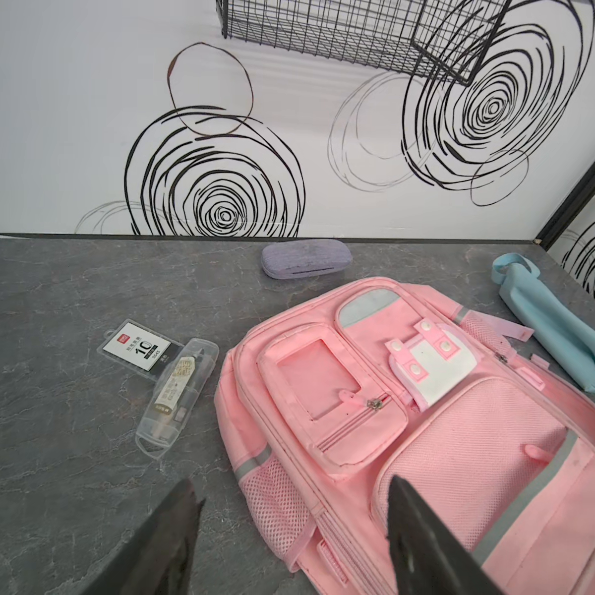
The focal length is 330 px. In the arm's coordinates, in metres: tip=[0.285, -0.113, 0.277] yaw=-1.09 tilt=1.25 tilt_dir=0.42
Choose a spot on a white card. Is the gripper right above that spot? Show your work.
White card: pixel (140, 350)
Going straight down, the gripper lands: below the picture
Gap right in the picture ~ -0.144 m
Gap up in the picture ~ 0.226 m
Picture right, in the arm's axes = (cos(yaw), sin(yaw)) = (cos(-1.09), sin(-1.09)) = (0.462, -0.887)
Picture up, in the arm's axes = (-sin(yaw), cos(yaw)) = (0.887, 0.462)
Move = gap right * picture right + gap up * picture up = -0.144 * (0.462, -0.887) + 0.226 * (0.887, 0.462) = (0.134, 0.232) m
Target = tip + move = (0.285, -0.113) + (0.134, 0.232) = (0.419, 0.119) m
Distance to move = sqrt(0.134**2 + 0.232**2) = 0.268 m
Lined up (within 0.02 m)? 0.268 >= 0.02, so no
